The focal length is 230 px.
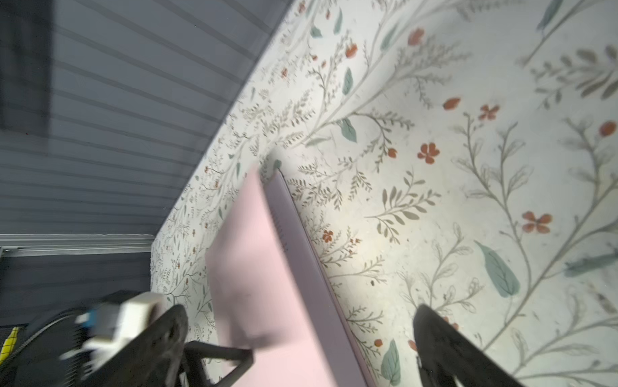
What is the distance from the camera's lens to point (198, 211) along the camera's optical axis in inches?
21.03

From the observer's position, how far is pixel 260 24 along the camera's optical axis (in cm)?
40.6

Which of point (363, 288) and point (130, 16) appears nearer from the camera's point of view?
point (363, 288)

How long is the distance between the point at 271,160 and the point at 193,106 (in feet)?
0.900

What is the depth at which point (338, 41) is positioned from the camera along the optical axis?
280 mm

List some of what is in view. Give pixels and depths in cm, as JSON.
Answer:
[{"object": "white printed paper sheets", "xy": [286, 232], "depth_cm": 30.7}]

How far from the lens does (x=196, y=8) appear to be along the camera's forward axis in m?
0.355

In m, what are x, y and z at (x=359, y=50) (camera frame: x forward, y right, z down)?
(0.255, 0.057, -0.151)

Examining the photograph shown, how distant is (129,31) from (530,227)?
0.540 metres

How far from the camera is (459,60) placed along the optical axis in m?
0.185

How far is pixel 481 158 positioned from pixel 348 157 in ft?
0.384

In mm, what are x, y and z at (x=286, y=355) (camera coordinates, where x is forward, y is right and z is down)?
(230, -23, 151)

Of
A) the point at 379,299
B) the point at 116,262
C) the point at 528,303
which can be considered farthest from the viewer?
the point at 116,262

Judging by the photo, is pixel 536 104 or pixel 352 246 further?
pixel 352 246

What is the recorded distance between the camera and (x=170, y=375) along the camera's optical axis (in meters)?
0.081

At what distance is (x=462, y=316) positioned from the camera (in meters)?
0.167

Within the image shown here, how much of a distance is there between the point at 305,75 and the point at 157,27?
10.40 inches

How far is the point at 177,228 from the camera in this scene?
0.635 meters
